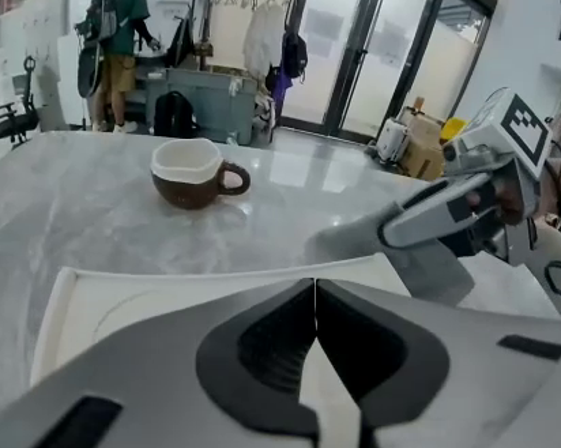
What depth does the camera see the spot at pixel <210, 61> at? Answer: 1.95 m
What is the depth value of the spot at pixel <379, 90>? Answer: 2.11 m
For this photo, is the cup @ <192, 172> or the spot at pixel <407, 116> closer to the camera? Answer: the cup @ <192, 172>
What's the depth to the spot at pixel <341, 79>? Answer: 2.07 m
